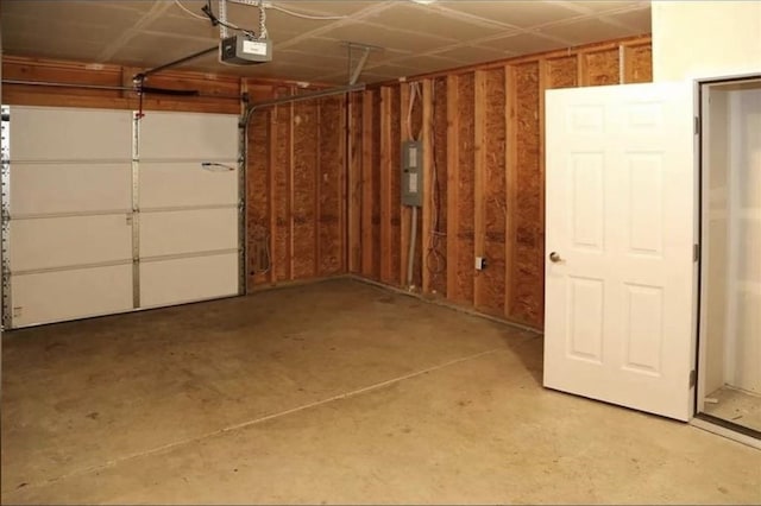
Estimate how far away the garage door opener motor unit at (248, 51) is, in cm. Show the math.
Endpoints: (219, 48), (272, 48)
True size ≈ 30.3 cm
Apparent size = 272 - 219 = 53 px
Focal length ≈ 600 px
Distance from the camera = focal length · true size / apparent size = 600 · 30.3 / 53 = 343.0 cm
